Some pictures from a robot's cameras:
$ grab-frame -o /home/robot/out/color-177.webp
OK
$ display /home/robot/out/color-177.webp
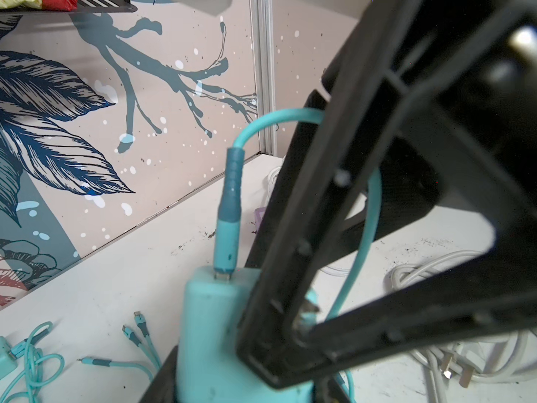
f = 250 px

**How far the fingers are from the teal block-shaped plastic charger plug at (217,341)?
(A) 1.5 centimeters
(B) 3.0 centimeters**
B

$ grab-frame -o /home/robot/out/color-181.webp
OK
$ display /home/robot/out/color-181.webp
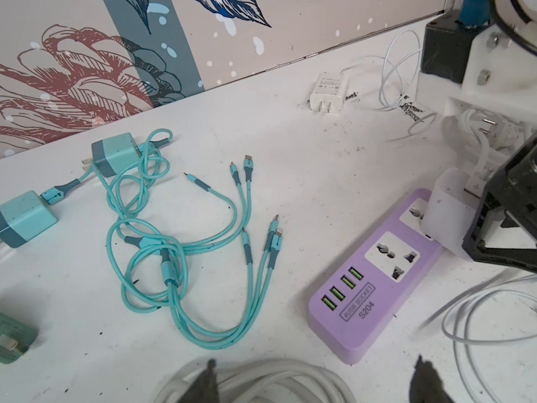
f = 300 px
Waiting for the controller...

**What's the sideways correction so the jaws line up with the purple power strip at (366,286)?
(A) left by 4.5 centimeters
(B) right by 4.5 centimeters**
B

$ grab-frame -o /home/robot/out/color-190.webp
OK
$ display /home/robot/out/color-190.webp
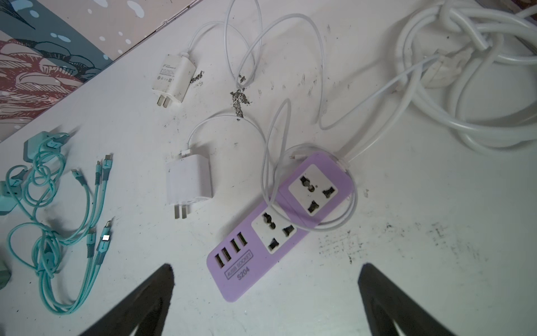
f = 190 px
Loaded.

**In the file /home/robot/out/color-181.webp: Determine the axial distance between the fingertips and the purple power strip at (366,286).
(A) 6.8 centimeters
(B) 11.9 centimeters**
B

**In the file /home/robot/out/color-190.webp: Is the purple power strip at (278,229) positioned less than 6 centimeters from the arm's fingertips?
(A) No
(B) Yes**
A

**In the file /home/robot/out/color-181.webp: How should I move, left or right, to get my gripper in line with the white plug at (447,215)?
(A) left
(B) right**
B

